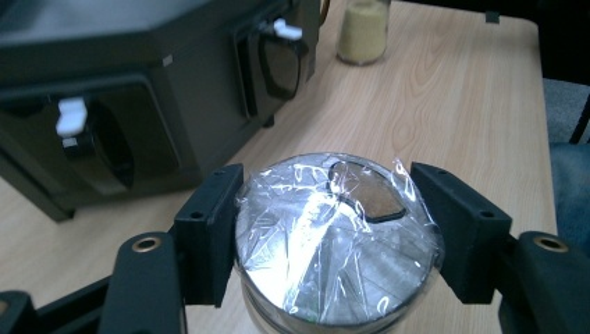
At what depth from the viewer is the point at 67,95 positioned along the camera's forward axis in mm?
192

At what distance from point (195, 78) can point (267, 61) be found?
3.12 inches

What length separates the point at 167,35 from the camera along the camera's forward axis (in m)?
0.190

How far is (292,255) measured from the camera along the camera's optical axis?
2.97 inches

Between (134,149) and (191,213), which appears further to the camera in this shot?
(134,149)

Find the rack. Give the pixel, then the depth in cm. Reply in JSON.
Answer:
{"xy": [139, 89], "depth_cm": 19.9}

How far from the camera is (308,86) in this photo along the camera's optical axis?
447mm

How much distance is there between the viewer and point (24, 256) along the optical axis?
0.257 metres

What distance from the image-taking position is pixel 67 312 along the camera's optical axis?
0.061 meters

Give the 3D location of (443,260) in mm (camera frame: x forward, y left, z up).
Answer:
(81, -41, -26)

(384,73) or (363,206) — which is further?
(384,73)

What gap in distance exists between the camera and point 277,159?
337mm

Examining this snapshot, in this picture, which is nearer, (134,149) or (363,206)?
(363,206)

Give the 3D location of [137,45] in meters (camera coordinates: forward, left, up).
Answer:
(0.184, 0.096, 0.075)

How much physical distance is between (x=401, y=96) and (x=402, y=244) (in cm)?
39.2

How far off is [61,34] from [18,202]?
0.717ft

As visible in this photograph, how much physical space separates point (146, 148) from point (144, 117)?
3.0 cm

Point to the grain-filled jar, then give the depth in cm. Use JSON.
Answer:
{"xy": [362, 28], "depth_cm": 43.6}

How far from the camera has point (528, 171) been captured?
0.321m

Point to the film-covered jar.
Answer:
(337, 241)
